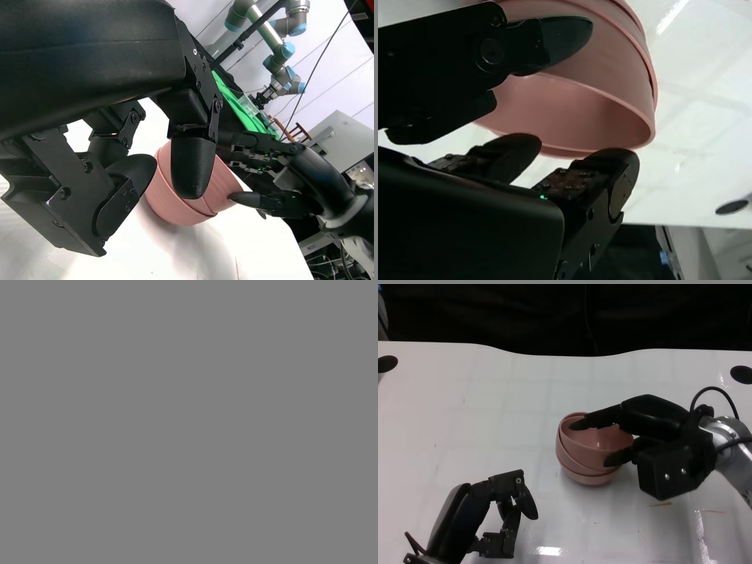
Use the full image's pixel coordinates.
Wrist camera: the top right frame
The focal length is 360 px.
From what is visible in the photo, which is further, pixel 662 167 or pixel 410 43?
pixel 662 167

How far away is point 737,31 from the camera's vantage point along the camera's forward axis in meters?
0.290

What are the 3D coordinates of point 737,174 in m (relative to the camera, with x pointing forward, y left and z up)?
(0.514, -0.249, -0.049)

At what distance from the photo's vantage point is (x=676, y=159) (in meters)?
0.452

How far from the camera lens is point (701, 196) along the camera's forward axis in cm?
56.3

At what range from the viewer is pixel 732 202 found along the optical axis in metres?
0.603

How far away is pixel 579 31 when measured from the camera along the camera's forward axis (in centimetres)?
12.6

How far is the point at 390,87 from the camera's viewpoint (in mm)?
79

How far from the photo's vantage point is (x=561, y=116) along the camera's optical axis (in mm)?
250

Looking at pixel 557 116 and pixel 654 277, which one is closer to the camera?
pixel 557 116

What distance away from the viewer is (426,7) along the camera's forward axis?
23.3 cm

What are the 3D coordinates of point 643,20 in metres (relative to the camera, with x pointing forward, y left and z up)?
(0.267, -0.060, 0.091)

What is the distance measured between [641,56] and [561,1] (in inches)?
1.86

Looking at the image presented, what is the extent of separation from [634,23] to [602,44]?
42 millimetres

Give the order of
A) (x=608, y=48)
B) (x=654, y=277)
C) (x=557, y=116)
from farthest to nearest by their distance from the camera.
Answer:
1. (x=654, y=277)
2. (x=557, y=116)
3. (x=608, y=48)

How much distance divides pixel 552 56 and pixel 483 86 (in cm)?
2.9

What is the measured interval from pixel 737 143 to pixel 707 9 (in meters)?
0.230
